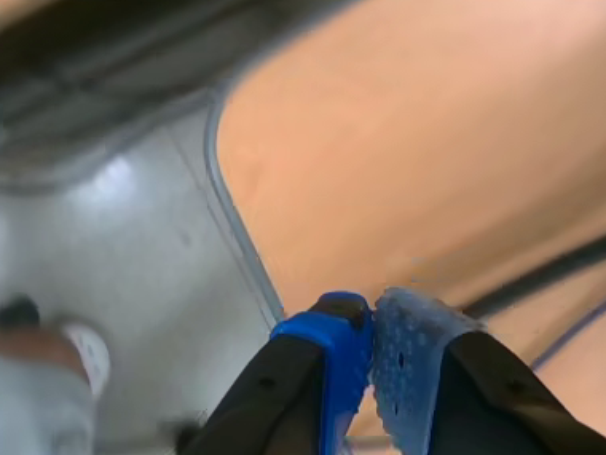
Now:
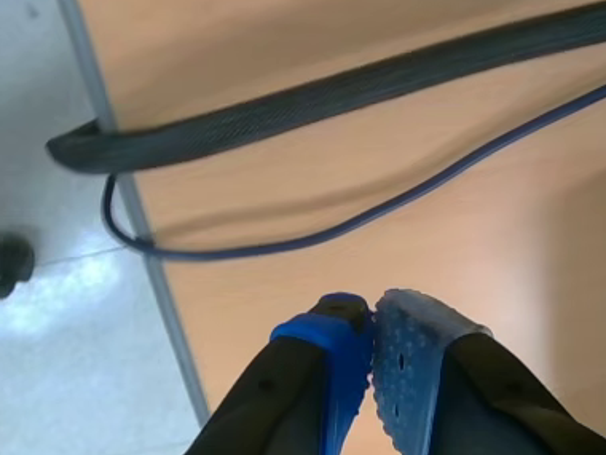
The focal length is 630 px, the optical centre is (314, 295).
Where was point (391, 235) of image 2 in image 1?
hidden
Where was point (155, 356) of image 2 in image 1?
out of view
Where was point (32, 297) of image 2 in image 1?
out of view
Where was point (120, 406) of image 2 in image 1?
out of view
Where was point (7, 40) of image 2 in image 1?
[168, 265]
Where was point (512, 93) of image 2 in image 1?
[586, 285]
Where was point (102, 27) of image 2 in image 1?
[296, 305]
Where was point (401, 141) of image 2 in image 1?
[511, 334]
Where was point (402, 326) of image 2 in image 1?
on the gripper
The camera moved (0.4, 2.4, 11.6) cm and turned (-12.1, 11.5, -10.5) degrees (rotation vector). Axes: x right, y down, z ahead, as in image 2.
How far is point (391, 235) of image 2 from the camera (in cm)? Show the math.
Same point in image 1: hidden, so can't triangulate
Depth by eye: about 30.0 cm
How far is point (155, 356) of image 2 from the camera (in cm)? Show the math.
Same point in image 1: out of view, so can't triangulate
Depth by eye: about 122.9 cm
